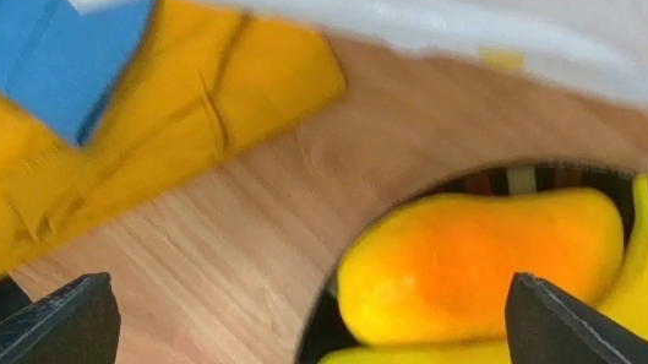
Relative to the camera, is the spot at pixel (584, 331) farther off than the spot at pixel (446, 86)? (Y/N)
N.

What's the distance to the yellow cloth @ (91, 134) from the camera position?
40.5 centimetres.

What's the camera's distance to the spot at pixel (27, 275)?
41.8 centimetres.

What's the depth of the spot at pixel (119, 211) in this frame?
40.8 centimetres.

